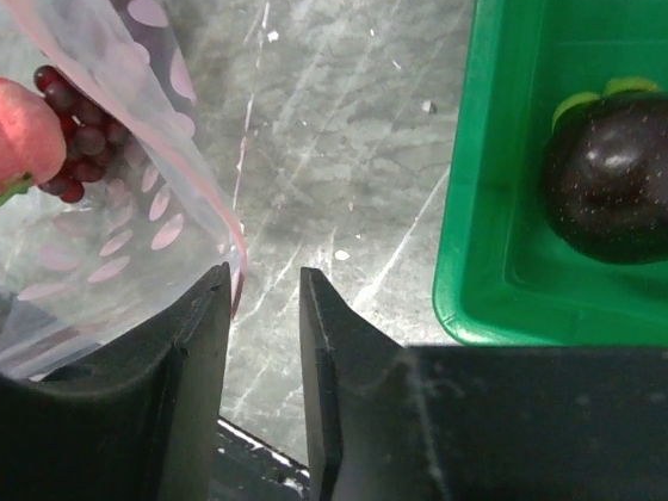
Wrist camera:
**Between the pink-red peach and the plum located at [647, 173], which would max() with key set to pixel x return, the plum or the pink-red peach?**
the plum

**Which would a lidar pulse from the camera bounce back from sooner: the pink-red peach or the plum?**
the plum

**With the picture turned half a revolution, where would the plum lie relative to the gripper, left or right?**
left

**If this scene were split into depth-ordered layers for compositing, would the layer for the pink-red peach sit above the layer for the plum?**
no

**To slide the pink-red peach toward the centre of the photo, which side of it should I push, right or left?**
left

